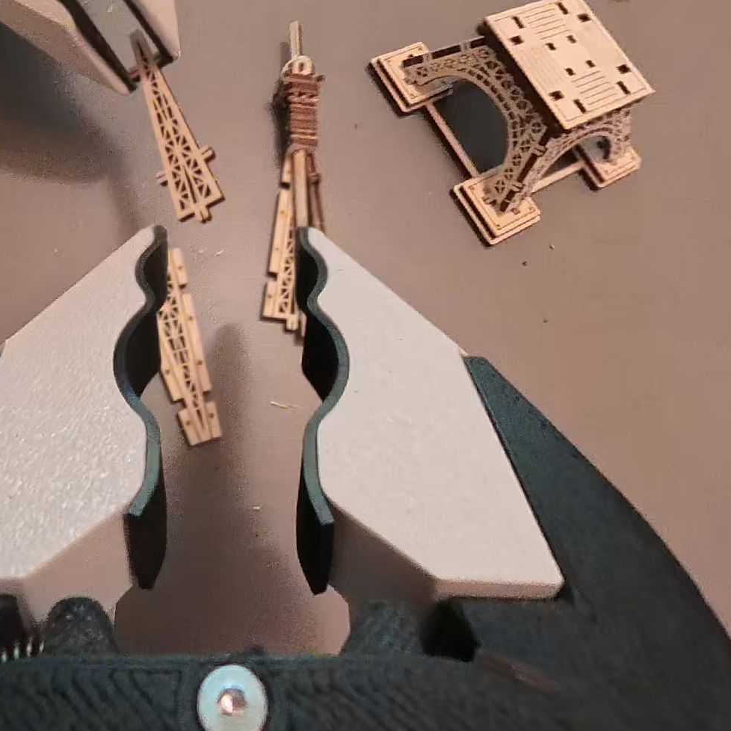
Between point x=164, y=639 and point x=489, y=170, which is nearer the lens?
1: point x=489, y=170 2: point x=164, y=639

2: point x=164, y=639

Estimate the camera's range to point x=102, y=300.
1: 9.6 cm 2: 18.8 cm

1: 9.6 cm

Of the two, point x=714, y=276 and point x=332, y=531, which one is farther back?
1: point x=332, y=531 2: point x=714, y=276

2: point x=714, y=276

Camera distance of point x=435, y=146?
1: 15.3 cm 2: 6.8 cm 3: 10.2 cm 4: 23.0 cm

4: 23.0 cm

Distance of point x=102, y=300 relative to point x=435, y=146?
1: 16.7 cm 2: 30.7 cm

1: 16.7 cm

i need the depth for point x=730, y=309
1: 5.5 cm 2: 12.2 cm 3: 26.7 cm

3: 26.7 cm

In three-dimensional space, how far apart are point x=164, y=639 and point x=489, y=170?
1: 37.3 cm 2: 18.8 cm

2: 18.8 cm

